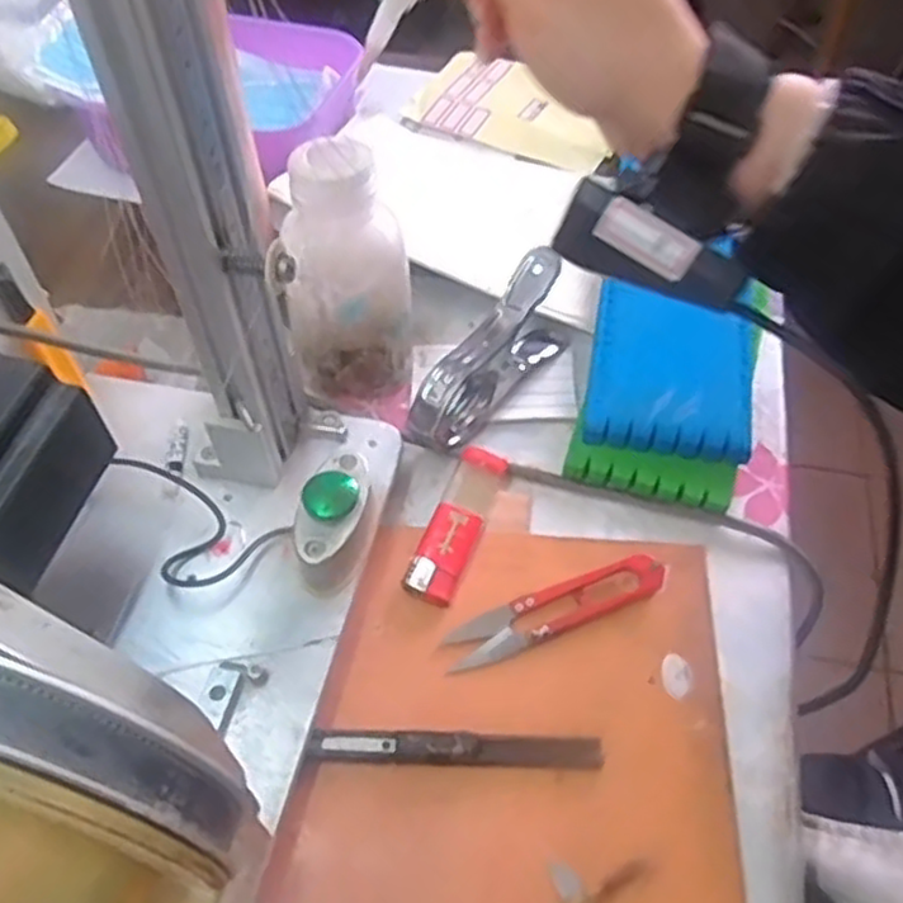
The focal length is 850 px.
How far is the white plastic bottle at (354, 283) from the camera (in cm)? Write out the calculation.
Opposite edges: (337, 135), (359, 398)
True span ≈ 13.0 cm
Span in the image = √((359 − 337)² + (398 − 135)²) = 264 px
Depth = focal length × true span ÷ span in the image = 850 × 13.0 ÷ 264 = 41.9 cm
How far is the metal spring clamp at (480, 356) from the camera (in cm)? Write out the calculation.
Opposite edges: (561, 259), (412, 437)
True span ≈ 11.8 cm
Span in the image = √((561 − 412)² + (437 − 259)²) = 232 px
Depth = focal length × true span ÷ span in the image = 850 × 11.8 ÷ 232 = 43.2 cm
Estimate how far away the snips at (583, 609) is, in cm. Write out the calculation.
Opposite edges: (453, 665), (664, 572)
True span ≈ 10.2 cm
Span in the image = √((664 − 453)² + (665 − 572)²) = 231 px
Depth = focal length × true span ÷ span in the image = 850 × 10.2 ÷ 231 = 37.5 cm
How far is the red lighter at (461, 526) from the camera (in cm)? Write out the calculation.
Opposite edges: (490, 452), (422, 598)
True span ≈ 7.6 cm
Span in the image = √((490 − 422)² + (598 − 452)²) = 161 px
Depth = focal length × true span ÷ span in the image = 850 × 7.6 ÷ 161 = 40.1 cm
